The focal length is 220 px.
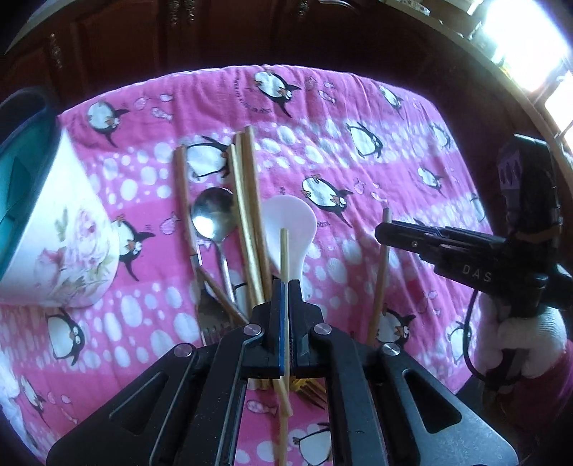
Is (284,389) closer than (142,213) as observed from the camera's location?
Yes

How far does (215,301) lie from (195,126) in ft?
0.559

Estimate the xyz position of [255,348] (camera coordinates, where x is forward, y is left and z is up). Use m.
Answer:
(0.072, 0.010, -0.041)

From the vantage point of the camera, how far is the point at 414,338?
0.552ft

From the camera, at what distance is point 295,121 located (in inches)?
8.99

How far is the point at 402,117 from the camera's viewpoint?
0.274 meters

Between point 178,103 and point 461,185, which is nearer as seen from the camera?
point 178,103

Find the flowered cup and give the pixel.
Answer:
(61,247)

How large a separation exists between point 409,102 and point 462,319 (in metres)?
0.339

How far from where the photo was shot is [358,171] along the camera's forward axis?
237 millimetres

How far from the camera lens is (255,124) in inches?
8.51

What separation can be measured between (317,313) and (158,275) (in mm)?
125

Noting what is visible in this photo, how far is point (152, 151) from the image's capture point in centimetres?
18.3

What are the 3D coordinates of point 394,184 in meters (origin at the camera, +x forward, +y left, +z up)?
(0.244, -0.137, 0.062)

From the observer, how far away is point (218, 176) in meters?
0.194

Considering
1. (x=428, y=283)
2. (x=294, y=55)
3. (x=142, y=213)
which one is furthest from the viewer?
(x=294, y=55)

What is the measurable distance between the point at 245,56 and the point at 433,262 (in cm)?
87.4

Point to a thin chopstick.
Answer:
(284, 251)

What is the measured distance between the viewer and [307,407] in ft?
0.428
